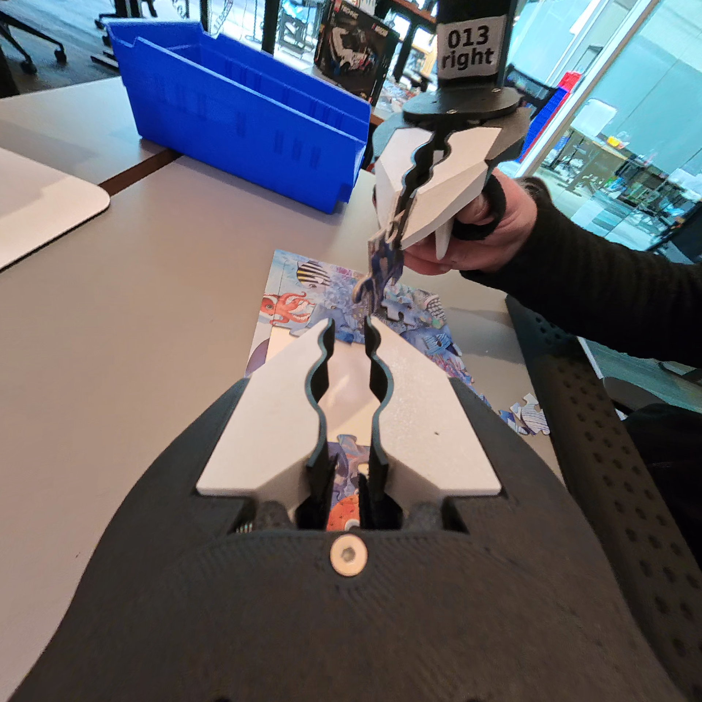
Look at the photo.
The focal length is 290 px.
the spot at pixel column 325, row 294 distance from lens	0.317 metres
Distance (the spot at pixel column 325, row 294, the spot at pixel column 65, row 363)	0.214 metres
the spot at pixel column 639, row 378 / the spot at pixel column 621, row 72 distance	3.435 metres
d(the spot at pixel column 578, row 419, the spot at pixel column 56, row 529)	0.411 metres
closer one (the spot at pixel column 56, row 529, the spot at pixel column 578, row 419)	the spot at pixel column 56, row 529
